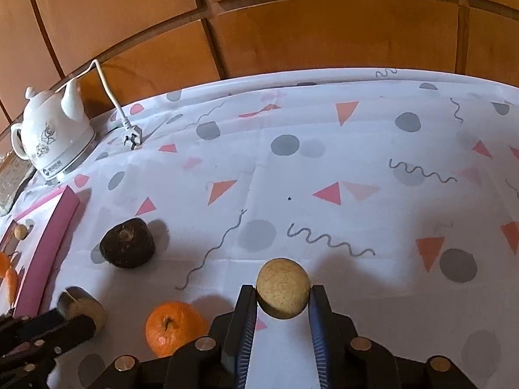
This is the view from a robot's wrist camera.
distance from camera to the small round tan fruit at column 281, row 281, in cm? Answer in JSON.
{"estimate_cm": 11.4}

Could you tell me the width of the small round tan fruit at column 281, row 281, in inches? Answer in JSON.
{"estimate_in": 0.9}

